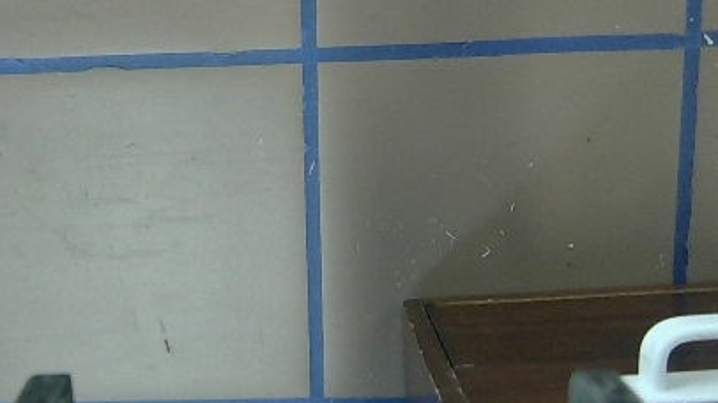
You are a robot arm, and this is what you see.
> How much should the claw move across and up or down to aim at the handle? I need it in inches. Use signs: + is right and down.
(+6.5, +3.8)
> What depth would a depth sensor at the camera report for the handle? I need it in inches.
14.7
